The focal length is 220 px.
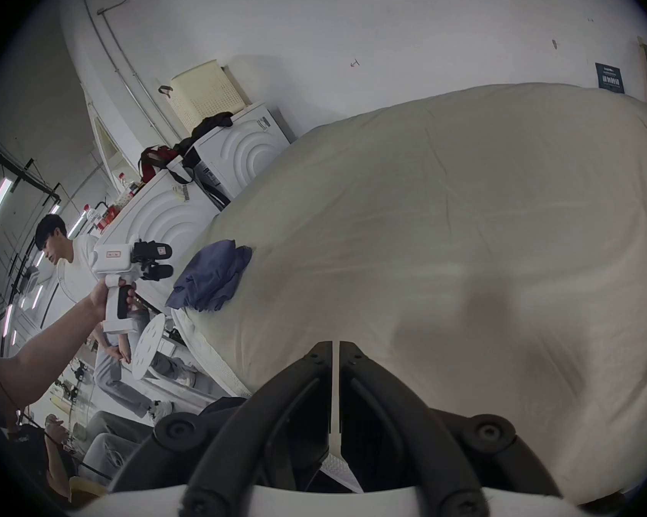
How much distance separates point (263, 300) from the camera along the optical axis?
33.1 cm

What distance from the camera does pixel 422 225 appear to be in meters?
0.254

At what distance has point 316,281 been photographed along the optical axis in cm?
29.3

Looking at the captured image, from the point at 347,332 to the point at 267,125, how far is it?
4.318ft

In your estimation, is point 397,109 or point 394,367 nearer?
point 394,367

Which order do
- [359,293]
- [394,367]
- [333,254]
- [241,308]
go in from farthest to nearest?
[241,308] → [333,254] → [359,293] → [394,367]

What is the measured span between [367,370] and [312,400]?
0.025m

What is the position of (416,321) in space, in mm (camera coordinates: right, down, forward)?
(86, 60, 186)

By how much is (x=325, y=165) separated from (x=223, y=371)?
562 millimetres

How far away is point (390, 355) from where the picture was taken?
18.0 centimetres

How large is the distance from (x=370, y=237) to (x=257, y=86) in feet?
4.906

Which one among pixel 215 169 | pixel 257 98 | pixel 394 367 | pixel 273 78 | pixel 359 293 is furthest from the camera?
pixel 257 98

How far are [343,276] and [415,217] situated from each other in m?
0.125

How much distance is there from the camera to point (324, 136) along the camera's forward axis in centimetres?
86.1

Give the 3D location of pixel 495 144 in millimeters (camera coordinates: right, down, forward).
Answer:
(308, -203, 270)

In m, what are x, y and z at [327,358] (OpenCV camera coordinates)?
(0.001, 0.046, 0.092)

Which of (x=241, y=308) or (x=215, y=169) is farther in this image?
(x=215, y=169)

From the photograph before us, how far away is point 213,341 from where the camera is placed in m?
0.338

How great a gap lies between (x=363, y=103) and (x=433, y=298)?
1.162 meters

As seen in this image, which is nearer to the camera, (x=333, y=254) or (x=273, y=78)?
(x=333, y=254)

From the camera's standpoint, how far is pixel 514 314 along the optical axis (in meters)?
0.134

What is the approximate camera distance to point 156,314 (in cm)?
79.5

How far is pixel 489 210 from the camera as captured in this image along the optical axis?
0.208 meters
